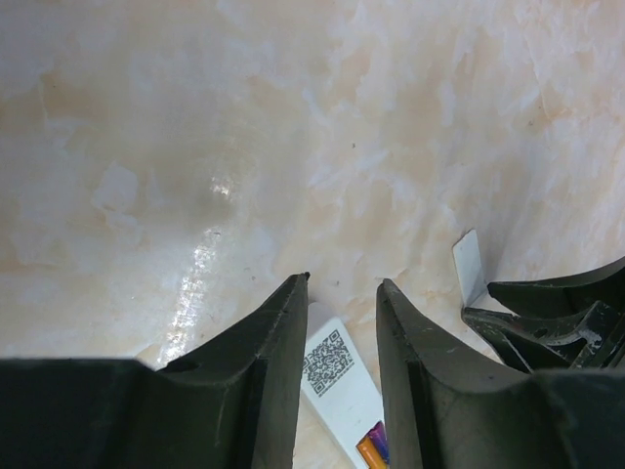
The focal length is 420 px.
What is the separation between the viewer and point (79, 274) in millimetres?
155

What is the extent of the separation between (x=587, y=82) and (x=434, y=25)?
19.1cm

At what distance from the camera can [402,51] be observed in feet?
0.69

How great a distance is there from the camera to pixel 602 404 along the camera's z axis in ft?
0.10

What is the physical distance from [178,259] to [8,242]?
55 mm

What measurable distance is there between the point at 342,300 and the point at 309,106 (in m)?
0.10

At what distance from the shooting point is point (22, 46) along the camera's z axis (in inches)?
5.11

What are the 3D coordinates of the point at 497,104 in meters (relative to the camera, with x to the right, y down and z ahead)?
(0.120, -0.084, 0.265)

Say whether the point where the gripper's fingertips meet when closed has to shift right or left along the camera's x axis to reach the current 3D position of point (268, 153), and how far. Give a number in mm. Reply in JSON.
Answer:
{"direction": "left", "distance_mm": 28}

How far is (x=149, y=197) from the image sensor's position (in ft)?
0.53

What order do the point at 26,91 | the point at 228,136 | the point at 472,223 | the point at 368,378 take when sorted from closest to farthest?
the point at 26,91
the point at 228,136
the point at 368,378
the point at 472,223

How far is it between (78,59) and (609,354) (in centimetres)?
24.7

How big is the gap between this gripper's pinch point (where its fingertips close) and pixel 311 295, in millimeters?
72

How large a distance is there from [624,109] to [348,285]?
1.127ft

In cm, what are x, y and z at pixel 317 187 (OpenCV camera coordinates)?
(0.3, -2.3, 20.3)

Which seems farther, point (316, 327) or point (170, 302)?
point (316, 327)

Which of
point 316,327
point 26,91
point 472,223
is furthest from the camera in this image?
point 472,223

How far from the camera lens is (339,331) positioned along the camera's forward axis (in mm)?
207

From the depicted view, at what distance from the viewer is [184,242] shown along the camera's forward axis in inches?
6.83

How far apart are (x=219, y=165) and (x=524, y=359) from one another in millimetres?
222

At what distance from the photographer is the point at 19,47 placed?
0.13m

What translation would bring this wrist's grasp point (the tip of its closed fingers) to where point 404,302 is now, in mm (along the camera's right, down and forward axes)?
(16, 0, -33)

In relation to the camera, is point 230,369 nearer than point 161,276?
Yes

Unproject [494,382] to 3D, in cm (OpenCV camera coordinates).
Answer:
(2.7, 2.2, 6.1)

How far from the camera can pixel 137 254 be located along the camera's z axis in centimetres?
16.5

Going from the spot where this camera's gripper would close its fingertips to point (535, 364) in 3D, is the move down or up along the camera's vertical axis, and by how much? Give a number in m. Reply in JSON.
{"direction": "down", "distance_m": 0.062}

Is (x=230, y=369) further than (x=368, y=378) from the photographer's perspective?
No
